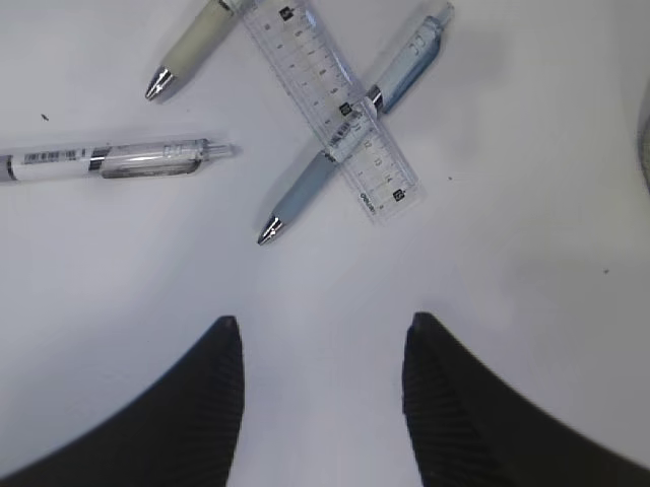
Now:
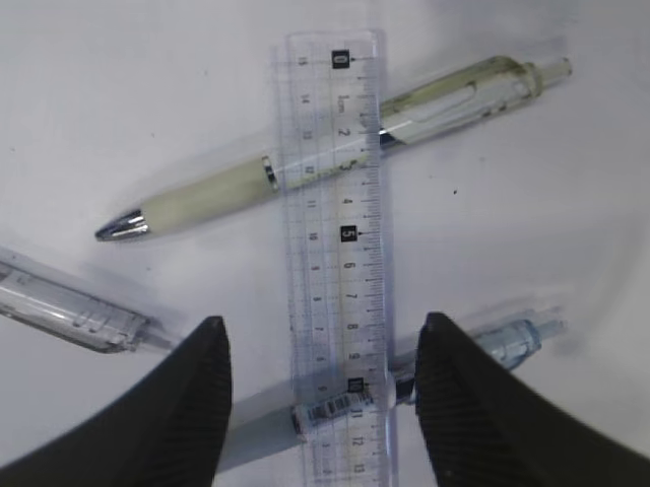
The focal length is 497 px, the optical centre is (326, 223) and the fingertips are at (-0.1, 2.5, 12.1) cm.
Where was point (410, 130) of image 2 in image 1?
out of view
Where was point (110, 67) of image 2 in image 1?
out of view
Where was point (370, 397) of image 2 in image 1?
[358, 112]
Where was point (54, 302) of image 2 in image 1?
[145, 151]
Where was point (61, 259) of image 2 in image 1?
[135, 128]
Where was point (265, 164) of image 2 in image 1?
out of view
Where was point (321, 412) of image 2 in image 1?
[336, 138]
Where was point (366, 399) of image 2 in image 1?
[357, 115]
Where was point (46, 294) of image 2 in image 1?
[138, 150]
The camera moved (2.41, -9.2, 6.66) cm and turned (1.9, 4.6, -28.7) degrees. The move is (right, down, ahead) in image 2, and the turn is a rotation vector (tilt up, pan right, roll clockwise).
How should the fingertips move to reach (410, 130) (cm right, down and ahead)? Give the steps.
In image 1: out of view, so can't triangulate
Estimated depth ~ 14.9 cm
Right of the camera = (x - centre x) * depth / focal length = (410 - 326) * 14.9 / 497 = 2.5 cm
Down from the camera = (y - centre y) * depth / focal length = (130 - 223) * 14.9 / 497 = -2.8 cm
Offset = (right, down, depth) - fingertips = (2.5, -2.8, 14.9) - (-0.1, 2.5, 12.1) = (2.6, -5.3, 2.8) cm
Between the fingers? no
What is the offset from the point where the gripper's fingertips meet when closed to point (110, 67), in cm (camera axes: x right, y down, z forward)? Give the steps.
In image 1: out of view, so can't triangulate
Estimated depth ~ 14.6 cm
Right of the camera = (x - centre x) * depth / focal length = (110 - 326) * 14.6 / 497 = -6.3 cm
Down from the camera = (y - centre y) * depth / focal length = (67 - 223) * 14.6 / 497 = -4.6 cm
Offset = (right, down, depth) - fingertips = (-6.3, -4.6, 14.6) - (-0.1, 2.5, 12.1) = (-6.2, -7.1, 2.5) cm
Between the fingers? no
